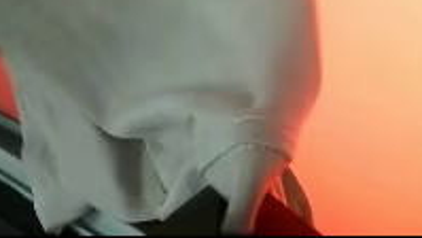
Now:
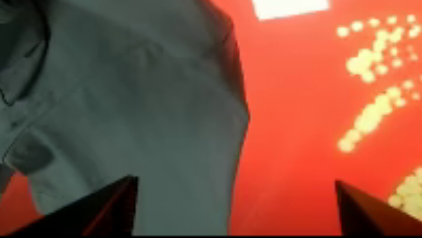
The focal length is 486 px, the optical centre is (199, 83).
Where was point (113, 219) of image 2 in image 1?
on the gripper
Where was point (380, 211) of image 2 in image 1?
on the gripper
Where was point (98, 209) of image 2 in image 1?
on the gripper
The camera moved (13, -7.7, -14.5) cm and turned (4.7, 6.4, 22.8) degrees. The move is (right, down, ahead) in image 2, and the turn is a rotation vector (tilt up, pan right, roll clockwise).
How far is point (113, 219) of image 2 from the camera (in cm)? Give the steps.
In image 1: it moves with the camera, so can't triangulate
Depth by eye ≈ 14.2 cm
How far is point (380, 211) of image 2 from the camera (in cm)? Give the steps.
In image 1: it moves with the camera, so can't triangulate
Depth by eye ≈ 13.3 cm
